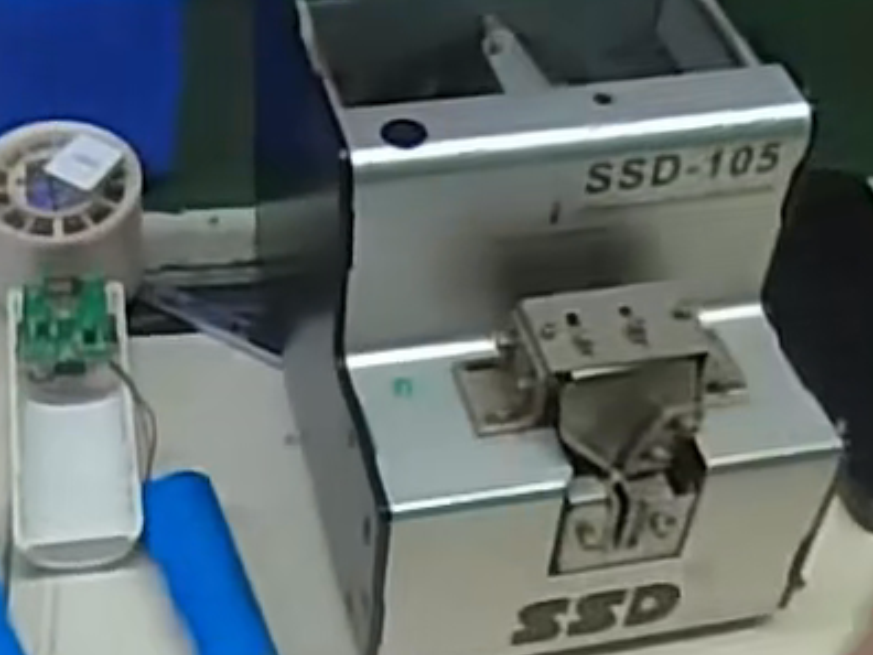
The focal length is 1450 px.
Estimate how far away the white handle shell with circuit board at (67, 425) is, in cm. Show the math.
Edges: (71, 282), (78, 570)
Real size ~ 9.1 cm
Size in the image = sqrt((78 - 71)**2 + (570 - 282)**2) = 288 px
Distance = focal length * real size / size in the image = 1450 * 9.1 / 288 = 45.8 cm
